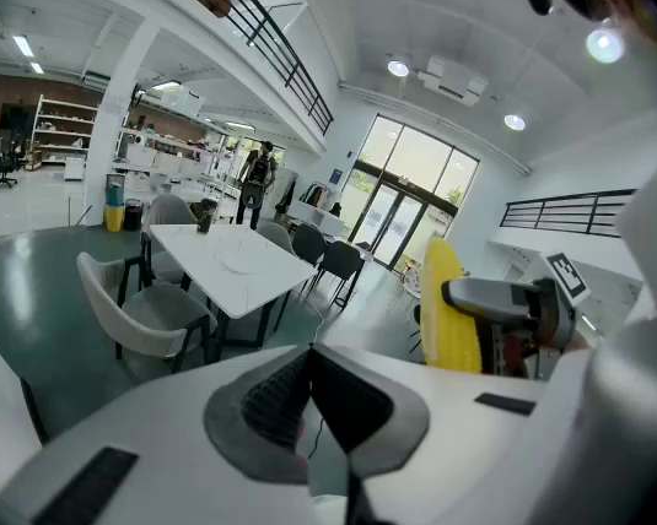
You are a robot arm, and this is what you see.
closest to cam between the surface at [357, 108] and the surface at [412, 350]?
the surface at [412, 350]
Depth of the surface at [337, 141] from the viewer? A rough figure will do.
approx. 5.1 m
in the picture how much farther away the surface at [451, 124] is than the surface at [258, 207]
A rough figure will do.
approx. 0.8 m
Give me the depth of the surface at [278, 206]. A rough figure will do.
approx. 5.3 m
